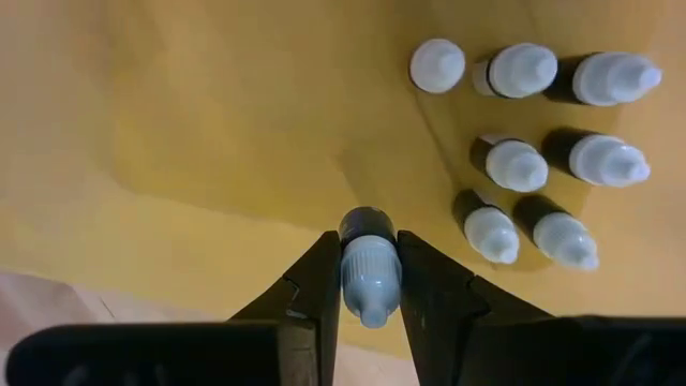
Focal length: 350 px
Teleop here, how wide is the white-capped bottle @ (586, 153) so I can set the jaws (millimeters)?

17mm

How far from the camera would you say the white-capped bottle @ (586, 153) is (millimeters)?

124mm

